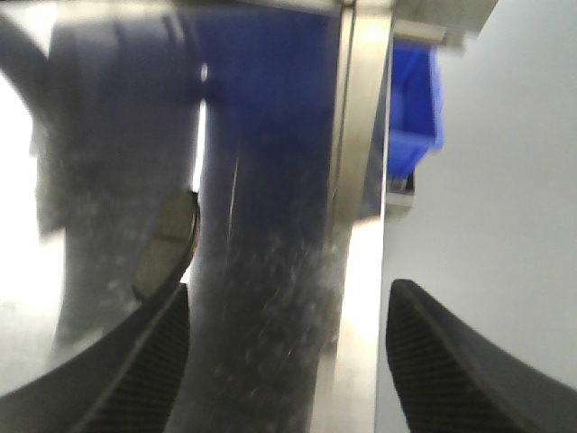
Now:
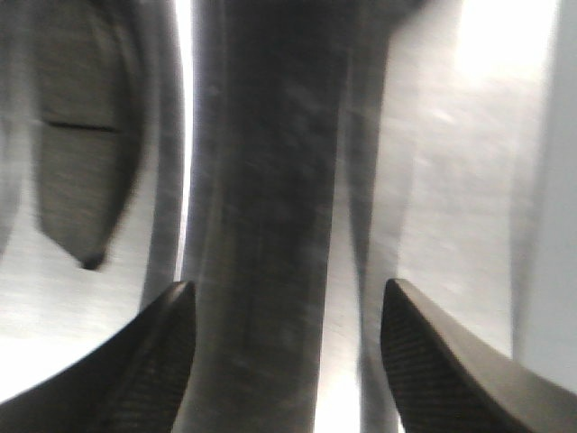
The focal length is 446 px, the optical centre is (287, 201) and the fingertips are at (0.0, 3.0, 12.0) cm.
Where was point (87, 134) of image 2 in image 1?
[175, 242]
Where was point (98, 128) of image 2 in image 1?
[180, 239]
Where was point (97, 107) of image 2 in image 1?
[182, 231]
